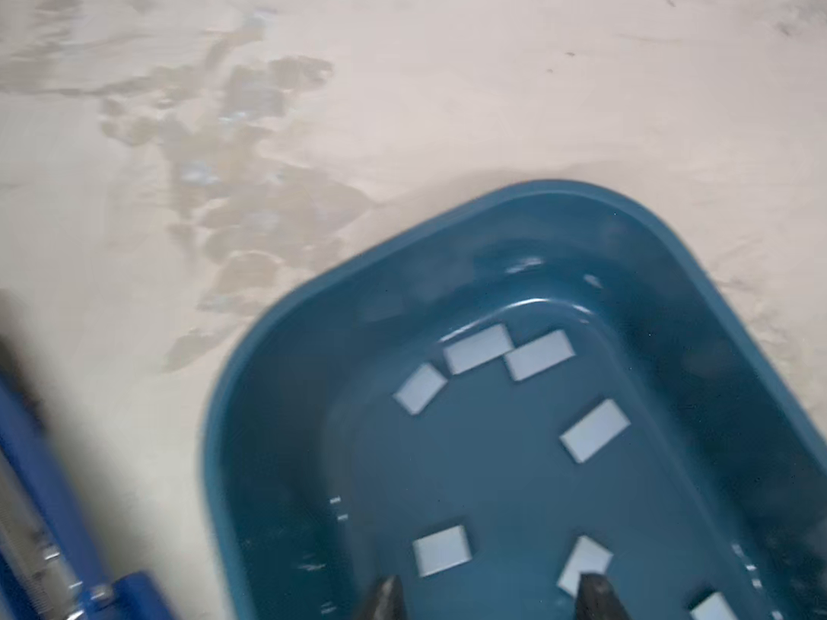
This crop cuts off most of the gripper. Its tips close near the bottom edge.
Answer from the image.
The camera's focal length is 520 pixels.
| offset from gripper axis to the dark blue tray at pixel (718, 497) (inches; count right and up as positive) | (3.5, -2.4) |
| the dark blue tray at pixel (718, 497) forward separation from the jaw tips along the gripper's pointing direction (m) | 0.086 |
